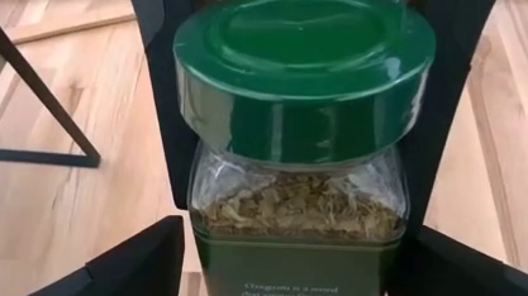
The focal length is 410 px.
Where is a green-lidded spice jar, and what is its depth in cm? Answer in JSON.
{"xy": [303, 58], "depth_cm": 6.5}
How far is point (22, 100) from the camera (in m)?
0.401
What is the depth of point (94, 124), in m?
0.381
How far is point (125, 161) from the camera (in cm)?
35.9
